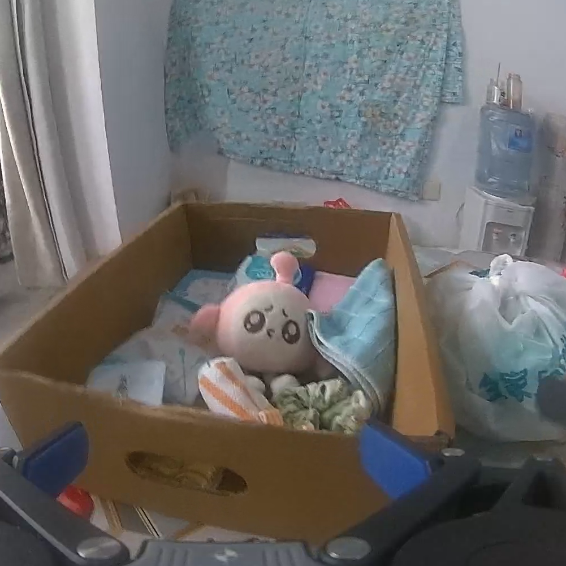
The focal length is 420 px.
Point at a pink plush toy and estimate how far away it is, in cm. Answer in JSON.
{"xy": [259, 327], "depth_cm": 36.2}
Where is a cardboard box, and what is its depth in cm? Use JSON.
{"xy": [306, 485], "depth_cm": 22.9}
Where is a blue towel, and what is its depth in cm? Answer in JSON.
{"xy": [357, 335], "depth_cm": 34.7}
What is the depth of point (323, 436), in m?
0.204
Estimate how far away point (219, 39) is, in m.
1.617
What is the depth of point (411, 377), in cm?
26.9
